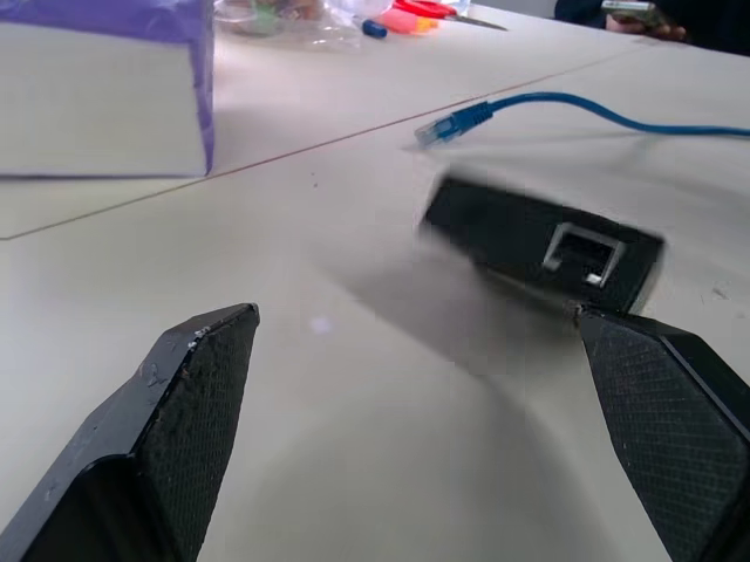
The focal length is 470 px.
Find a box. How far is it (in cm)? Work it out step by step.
Location: (533, 240)
Opposite edges: (425, 212), (650, 279)
Span in pixels = sqrt((650 - 425)^2 + (279 - 212)^2) = 235 px
Real span ≈ 5.3 cm
Depth = focal length * real span / span in pixels = 470 * 5.3 / 235 = 10.6 cm
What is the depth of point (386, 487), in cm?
8.9
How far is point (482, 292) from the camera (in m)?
0.141
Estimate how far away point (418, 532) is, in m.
0.083
